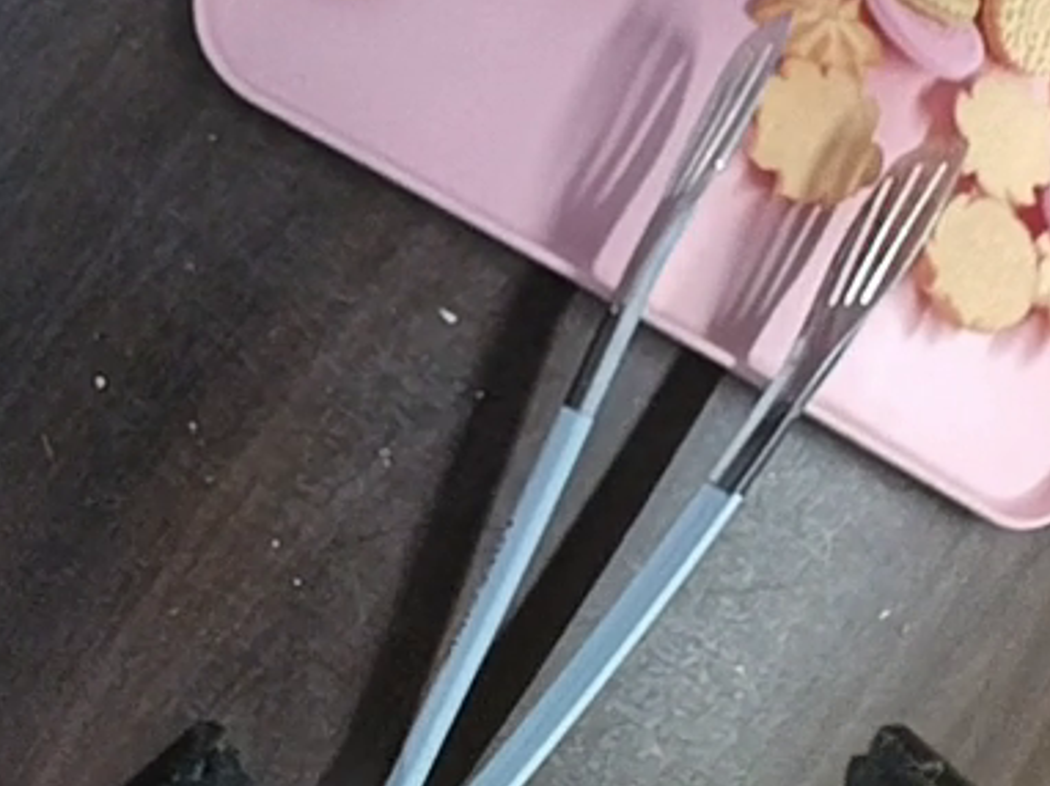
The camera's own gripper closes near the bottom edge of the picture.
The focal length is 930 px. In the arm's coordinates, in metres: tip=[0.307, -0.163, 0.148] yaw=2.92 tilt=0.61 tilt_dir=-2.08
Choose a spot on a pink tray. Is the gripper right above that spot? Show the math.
Pink tray: pixel (526, 70)
Spot straight below the gripper: (441, 595)
Error right in the picture ≈ 0.019 m
Error up in the picture ≈ 0.139 m
Picture right, in the arm's axes = (cos(yaw), sin(yaw)) = (cos(2.92), sin(2.92)) = (-0.976, 0.220)
Picture up, in the arm's axes = (-sin(yaw), cos(yaw)) = (-0.220, -0.976)
Move = error right × picture right + error up × picture up = 0.019 × (-0.976, 0.220) + 0.139 × (-0.220, -0.976) = (-0.049, -0.131) m
Target = tip + move = (0.307, -0.163) + (-0.049, -0.131) = (0.258, -0.294) m
Length of the move = √((-0.049)² + (-0.131)²) = 0.140 m
Lined up (within 0.02 m)? 0.140 ≥ 0.02, so no
